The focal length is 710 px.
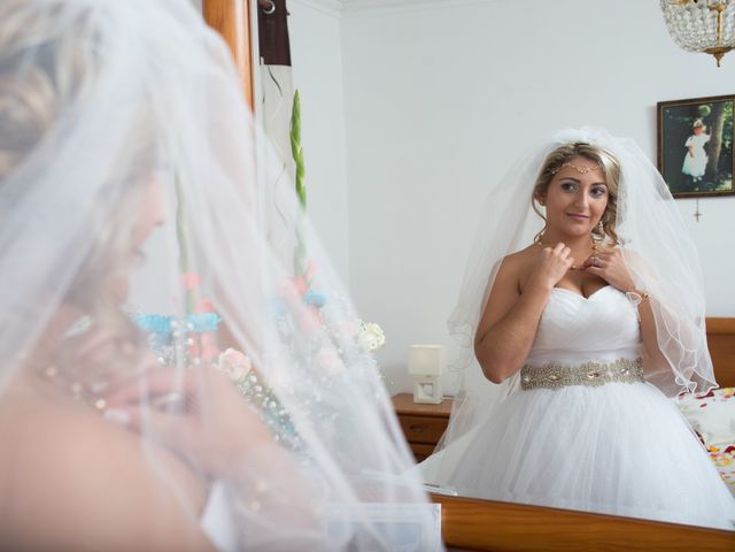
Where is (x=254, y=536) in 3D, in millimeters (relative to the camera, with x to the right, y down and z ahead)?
(-87, 201, 551)

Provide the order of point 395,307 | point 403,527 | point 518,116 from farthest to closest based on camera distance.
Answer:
point 395,307
point 518,116
point 403,527

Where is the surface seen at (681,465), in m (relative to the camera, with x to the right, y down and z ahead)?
(0.54, 0.33, 1.24)

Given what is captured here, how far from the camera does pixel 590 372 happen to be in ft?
4.38

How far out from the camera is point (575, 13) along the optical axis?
213cm

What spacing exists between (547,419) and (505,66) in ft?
3.65

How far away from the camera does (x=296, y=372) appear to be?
0.68 meters

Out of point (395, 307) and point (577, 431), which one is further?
point (395, 307)

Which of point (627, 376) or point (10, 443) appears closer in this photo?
point (10, 443)

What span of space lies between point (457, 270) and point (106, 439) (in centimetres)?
187

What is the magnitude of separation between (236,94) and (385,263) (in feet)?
6.21

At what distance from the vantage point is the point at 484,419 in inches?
58.0

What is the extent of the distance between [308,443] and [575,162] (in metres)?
0.94

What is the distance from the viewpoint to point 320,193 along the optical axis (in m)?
2.49

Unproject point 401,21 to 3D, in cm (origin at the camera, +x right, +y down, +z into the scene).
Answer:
(11, -85, 238)

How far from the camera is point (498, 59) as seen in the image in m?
2.12

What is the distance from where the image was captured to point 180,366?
572 millimetres

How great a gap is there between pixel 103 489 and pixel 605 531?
739mm

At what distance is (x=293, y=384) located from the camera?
666mm

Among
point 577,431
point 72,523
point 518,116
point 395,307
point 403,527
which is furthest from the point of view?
point 395,307

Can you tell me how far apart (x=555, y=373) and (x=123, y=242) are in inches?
39.6

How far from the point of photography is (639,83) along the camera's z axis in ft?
6.94
